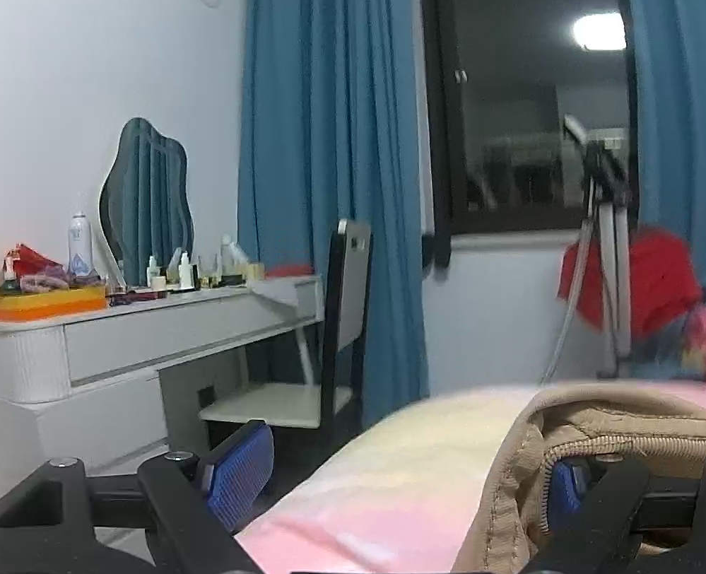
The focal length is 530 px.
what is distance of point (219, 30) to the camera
Around 1.90 meters.
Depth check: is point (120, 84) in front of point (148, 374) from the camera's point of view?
no
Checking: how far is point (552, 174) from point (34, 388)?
About 1.73 meters.
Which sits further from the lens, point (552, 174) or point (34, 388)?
Point (552, 174) is the more distant one.
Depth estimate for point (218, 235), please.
1.98 meters.
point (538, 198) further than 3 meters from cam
no
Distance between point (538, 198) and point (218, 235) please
I get 1.20 meters.
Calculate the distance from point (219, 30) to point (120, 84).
About 0.59 meters apart.
